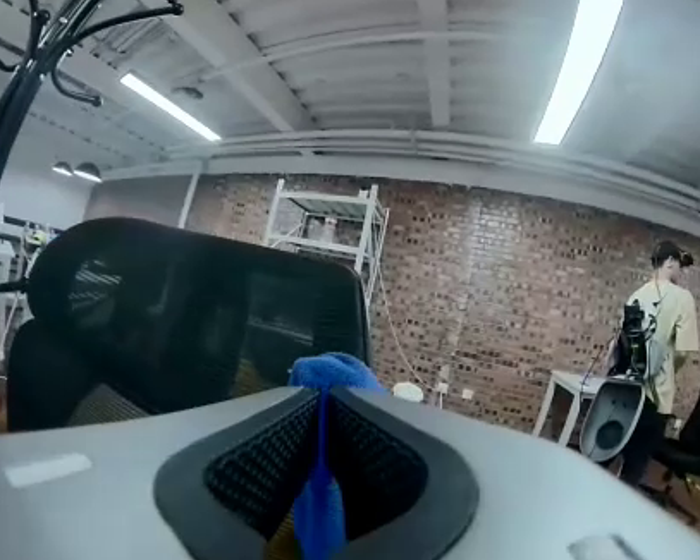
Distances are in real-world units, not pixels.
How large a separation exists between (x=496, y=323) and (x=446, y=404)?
2.864 feet

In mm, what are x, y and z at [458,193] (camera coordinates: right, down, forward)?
(1085, -843, 2414)

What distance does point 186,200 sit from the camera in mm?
3428

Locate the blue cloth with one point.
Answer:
(319, 504)

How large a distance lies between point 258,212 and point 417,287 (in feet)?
7.043

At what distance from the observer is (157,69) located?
71.76 inches

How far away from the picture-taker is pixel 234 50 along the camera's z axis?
1461 mm

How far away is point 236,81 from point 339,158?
1.419 metres

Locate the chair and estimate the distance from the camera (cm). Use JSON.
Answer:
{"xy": [186, 308], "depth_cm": 18.2}

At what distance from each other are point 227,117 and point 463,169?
2.872m

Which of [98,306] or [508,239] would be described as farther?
[508,239]

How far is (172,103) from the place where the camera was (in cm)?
169.9

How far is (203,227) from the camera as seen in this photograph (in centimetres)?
343.2

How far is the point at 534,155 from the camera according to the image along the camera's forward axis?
1861 mm

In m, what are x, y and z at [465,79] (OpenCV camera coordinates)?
(0.964, -1.580, 1.674)

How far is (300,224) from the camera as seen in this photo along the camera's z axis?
2.861 meters

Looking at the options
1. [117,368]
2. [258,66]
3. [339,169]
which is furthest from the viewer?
[339,169]

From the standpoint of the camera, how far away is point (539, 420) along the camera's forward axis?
1982mm

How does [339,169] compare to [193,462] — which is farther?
[339,169]
